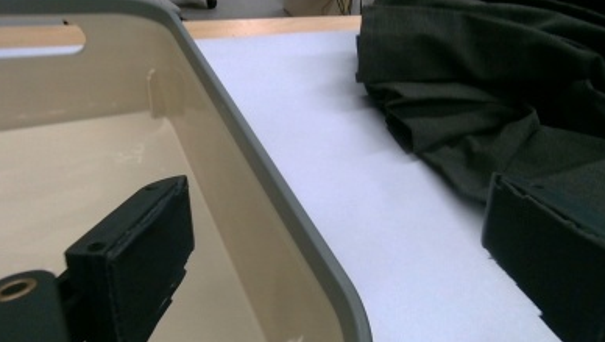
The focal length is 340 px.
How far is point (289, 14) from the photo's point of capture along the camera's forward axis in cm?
205.9

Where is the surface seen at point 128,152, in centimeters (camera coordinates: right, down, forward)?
(-12.6, -1.4, 24.4)

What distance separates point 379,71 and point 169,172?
20.3 centimetres

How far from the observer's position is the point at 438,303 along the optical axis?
0.667 ft

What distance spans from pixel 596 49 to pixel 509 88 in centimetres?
6.8

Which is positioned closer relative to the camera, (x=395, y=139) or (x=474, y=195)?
(x=474, y=195)

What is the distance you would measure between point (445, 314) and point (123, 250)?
193 millimetres

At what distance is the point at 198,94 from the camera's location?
0.187 metres

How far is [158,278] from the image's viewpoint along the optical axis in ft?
0.248

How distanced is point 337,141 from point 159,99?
14.9 cm

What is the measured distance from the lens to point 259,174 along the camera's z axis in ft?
0.439

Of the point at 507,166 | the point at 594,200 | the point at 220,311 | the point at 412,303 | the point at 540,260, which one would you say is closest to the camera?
the point at 540,260

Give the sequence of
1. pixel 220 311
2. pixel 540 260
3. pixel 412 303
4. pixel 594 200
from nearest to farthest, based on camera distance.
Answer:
pixel 540 260, pixel 220 311, pixel 412 303, pixel 594 200

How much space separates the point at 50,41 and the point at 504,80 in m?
0.458

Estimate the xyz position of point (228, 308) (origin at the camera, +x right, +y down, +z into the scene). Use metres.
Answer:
(-0.040, 0.073, 0.181)

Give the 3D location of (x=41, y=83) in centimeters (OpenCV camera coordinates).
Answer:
(-17.7, -5.9, 22.7)

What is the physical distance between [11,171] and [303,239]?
8.54 inches

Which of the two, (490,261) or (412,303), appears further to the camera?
(490,261)

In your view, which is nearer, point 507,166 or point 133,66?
point 133,66

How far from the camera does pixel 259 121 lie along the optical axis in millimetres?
301

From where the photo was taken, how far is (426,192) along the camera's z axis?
270 millimetres

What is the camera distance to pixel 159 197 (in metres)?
0.081

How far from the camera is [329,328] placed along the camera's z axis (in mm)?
106
